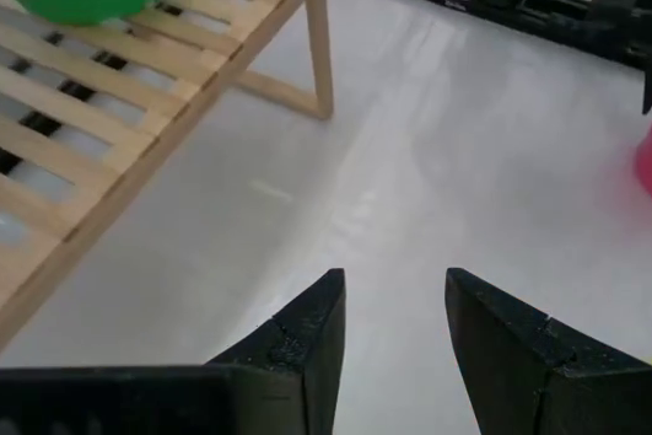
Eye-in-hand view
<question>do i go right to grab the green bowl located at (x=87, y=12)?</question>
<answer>no</answer>
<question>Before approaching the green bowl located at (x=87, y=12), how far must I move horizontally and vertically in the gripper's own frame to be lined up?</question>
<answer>Move 17.7 centimetres to the left and 9.1 centimetres up.</answer>
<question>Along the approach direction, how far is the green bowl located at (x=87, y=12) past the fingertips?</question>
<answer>About 17.2 centimetres along the axis.</answer>
